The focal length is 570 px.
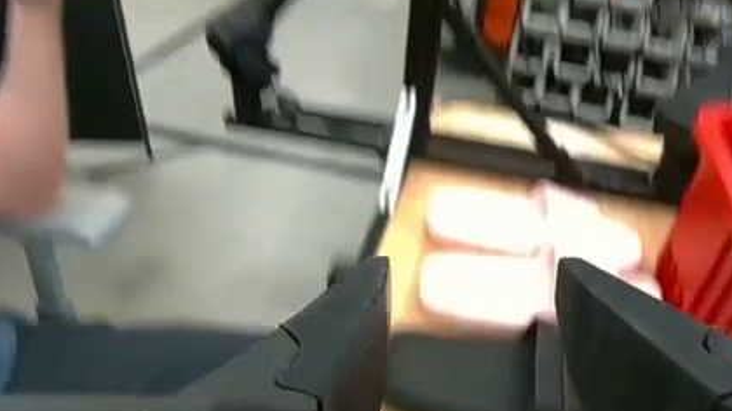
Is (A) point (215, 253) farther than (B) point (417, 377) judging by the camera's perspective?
Yes

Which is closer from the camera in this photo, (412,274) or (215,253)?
(412,274)

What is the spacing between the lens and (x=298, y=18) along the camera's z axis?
3378mm

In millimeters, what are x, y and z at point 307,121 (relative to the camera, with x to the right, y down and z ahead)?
(-84, -125, 837)

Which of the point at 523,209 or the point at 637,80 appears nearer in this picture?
the point at 523,209

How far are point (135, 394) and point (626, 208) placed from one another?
62.6 cm

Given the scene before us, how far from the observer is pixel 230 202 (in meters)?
1.986

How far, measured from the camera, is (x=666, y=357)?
0.064 m

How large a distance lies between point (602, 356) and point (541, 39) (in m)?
2.349

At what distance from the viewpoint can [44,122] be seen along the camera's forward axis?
0.641 meters

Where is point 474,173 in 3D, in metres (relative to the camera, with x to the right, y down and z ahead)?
(0.152, -0.045, 0.770)

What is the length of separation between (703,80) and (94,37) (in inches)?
74.11

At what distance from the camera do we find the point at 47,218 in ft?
2.377

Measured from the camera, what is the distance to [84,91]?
6.724 feet

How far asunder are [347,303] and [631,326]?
1.54 inches

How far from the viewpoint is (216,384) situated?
6.2 cm

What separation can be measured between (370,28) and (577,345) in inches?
133.00

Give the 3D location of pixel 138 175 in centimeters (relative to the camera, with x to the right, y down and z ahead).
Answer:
(-81.0, -11.2, 210.0)

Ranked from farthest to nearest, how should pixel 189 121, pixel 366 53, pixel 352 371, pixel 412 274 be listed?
pixel 366 53
pixel 189 121
pixel 412 274
pixel 352 371

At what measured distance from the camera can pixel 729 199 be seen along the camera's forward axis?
0.415m

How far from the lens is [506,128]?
0.838m

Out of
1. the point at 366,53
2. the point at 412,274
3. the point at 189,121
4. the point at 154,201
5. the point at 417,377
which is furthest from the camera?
the point at 366,53

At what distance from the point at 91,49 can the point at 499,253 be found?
5.913 feet
